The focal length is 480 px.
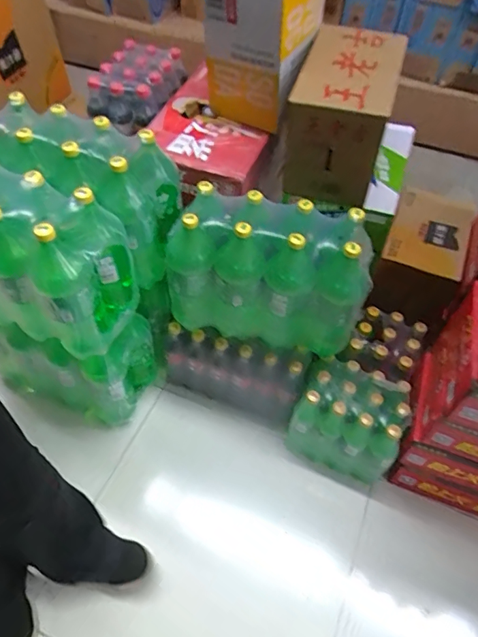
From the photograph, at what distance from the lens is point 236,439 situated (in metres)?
1.269

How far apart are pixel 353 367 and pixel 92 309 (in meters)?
0.598

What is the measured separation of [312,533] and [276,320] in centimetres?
56.6

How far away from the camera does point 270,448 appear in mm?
1225

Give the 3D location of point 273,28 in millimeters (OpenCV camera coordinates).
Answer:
(69, -581, 957)

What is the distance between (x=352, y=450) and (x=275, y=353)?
0.280 meters

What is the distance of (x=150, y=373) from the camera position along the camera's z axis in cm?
126.5

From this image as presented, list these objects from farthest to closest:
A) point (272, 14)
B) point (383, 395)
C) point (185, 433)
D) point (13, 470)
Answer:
point (185, 433) → point (383, 395) → point (272, 14) → point (13, 470)

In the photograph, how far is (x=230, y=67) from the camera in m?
1.067

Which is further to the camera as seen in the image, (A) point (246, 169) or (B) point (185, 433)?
(B) point (185, 433)

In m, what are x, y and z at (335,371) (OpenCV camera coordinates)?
(0.226, 0.126, 1.120)

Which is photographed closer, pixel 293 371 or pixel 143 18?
pixel 293 371

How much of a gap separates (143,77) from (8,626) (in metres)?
1.220

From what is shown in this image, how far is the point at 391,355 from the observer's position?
1141 millimetres

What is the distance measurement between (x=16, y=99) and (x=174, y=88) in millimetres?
411

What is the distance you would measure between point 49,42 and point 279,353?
1.176 m

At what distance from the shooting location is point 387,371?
1.089 metres

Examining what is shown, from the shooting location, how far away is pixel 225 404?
1.242 meters

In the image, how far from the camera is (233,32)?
1002mm

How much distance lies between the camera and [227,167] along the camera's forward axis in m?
1.046

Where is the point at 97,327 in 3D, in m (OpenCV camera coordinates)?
(-0.272, 0.018, 0.913)

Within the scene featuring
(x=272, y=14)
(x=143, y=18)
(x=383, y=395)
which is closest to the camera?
(x=272, y=14)

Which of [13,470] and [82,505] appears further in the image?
[82,505]
